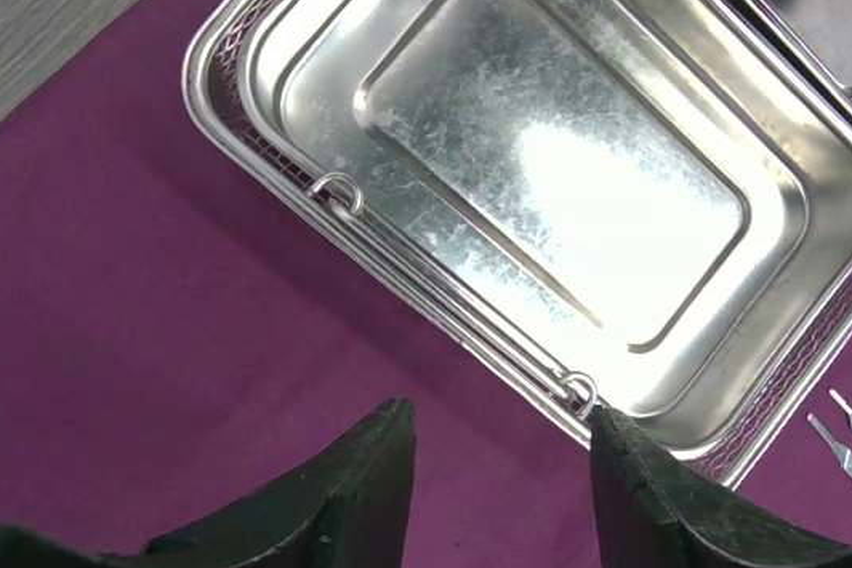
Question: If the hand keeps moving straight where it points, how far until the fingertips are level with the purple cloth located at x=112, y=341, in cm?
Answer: 9.5 cm

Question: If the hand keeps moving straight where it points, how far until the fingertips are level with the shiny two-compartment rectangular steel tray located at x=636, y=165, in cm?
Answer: 17.8 cm

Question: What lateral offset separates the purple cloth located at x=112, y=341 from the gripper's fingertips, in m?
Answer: left by 0.160 m

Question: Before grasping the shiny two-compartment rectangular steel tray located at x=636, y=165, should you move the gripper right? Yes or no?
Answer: yes

